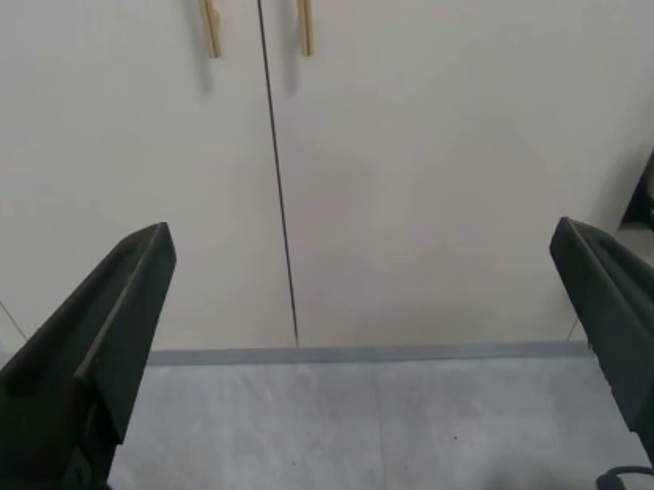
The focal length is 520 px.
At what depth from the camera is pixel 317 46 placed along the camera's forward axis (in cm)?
45.4

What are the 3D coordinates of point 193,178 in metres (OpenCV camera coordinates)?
(-0.142, -0.070, 0.545)

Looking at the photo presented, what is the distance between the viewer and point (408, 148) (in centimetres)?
52.2

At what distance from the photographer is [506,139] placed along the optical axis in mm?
516

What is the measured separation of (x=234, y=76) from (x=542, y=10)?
272 mm

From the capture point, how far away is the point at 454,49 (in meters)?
0.456

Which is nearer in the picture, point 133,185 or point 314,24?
point 314,24

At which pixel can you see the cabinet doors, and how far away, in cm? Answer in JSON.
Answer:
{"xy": [424, 128], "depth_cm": 50.7}

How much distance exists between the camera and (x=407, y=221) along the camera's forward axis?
23.03 inches

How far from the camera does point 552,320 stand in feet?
2.315

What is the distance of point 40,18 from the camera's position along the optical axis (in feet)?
1.435

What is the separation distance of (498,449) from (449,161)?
1.464 feet

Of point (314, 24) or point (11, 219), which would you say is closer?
point (314, 24)

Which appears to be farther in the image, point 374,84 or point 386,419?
point 386,419

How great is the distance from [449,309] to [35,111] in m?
0.529

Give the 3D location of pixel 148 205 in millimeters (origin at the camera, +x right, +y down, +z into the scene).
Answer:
(-196, -43, 568)

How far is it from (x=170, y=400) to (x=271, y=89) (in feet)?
1.763

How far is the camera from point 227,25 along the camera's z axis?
441 millimetres
